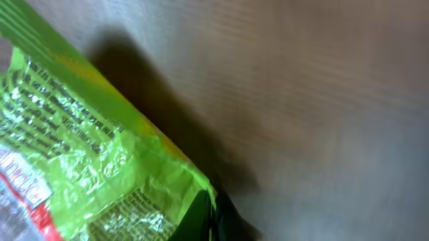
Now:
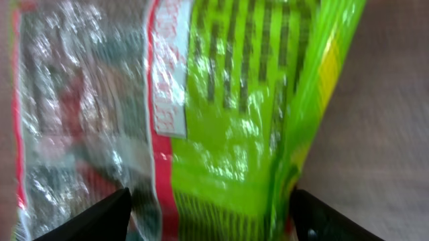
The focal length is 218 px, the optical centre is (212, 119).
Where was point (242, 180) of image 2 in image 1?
out of view
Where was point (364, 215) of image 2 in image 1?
out of view
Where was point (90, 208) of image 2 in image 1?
on the gripper
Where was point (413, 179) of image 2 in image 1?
out of view
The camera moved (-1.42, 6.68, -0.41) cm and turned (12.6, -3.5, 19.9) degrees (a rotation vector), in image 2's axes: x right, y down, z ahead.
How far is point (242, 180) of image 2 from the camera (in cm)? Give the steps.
In image 1: out of view, so can't triangulate
Depth ≈ 8.2 cm
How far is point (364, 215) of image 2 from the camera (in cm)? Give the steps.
In image 1: out of view, so can't triangulate
Depth ≈ 9.3 cm
